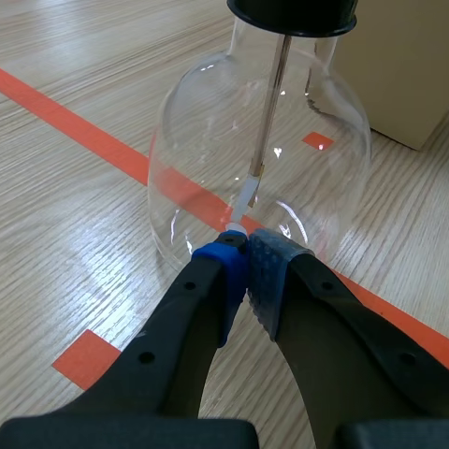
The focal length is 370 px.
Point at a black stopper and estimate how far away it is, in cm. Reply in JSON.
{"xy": [294, 18], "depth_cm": 10.0}
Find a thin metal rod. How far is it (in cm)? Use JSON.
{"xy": [283, 44], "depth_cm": 10.6}
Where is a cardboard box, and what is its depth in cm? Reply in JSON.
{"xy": [410, 56], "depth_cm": 24.3}
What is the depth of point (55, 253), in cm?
18.2
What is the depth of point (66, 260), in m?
0.180
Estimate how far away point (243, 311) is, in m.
0.172
